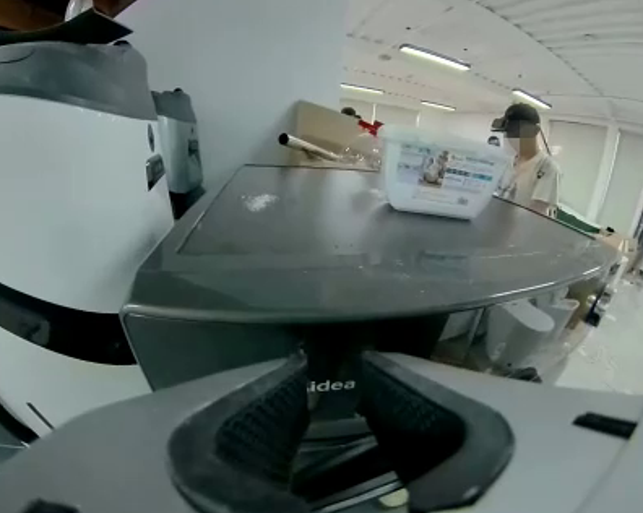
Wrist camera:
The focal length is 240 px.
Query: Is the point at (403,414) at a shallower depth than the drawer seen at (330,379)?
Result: Yep
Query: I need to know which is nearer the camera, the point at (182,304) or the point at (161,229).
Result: The point at (182,304)
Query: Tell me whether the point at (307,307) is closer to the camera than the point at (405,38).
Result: Yep
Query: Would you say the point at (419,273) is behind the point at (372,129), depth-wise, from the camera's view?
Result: Nope
